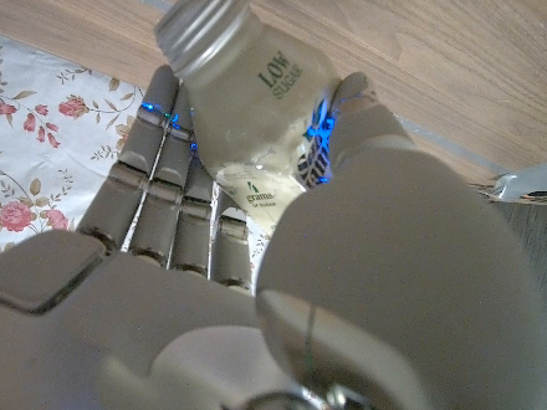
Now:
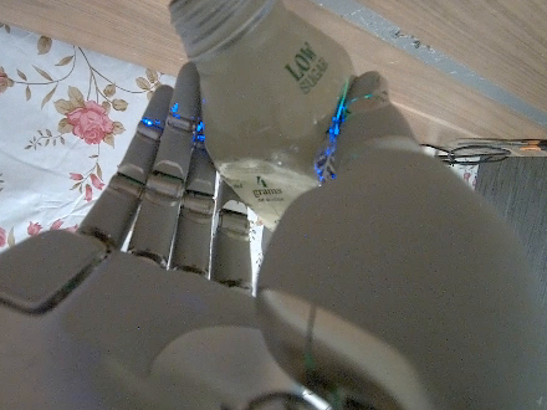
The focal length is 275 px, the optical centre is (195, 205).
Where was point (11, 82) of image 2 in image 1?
[87, 109]
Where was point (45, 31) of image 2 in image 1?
[115, 75]
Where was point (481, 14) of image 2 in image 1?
[417, 97]
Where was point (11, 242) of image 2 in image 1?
[71, 229]
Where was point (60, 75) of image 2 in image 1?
[122, 106]
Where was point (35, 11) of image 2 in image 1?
[116, 65]
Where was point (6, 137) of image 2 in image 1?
[79, 149]
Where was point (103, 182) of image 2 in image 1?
hidden
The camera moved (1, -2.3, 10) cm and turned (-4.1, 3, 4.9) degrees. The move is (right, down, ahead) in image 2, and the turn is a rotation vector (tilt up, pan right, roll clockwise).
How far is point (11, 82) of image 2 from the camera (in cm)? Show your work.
Same point in image 1: (87, 109)
Lens distortion: small, but non-square pixels can throw off triangulation
Estimated depth ≈ 34.9 cm
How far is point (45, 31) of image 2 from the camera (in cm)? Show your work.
Same point in image 1: (115, 75)
Lens distortion: small, but non-square pixels can throw off triangulation
Estimated depth ≈ 32.3 cm
